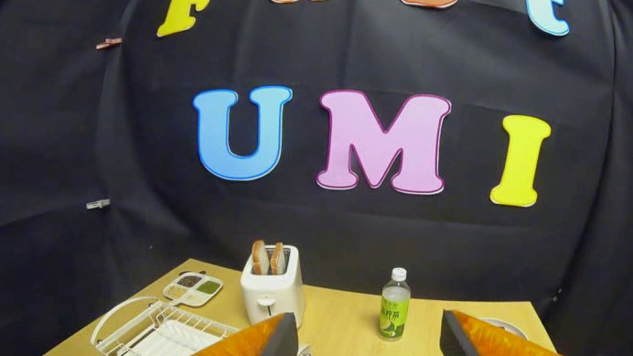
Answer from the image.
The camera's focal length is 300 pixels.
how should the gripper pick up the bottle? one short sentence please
grip it gently around the middle and keep it upright so it doesn't tip or get crushed.
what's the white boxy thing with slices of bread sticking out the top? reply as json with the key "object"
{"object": "toaster"}
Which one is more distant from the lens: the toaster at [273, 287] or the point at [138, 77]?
the point at [138, 77]
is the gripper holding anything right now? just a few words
no, nothing between the fingers
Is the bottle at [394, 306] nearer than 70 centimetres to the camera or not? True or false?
true
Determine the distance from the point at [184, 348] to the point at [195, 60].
95.1 centimetres
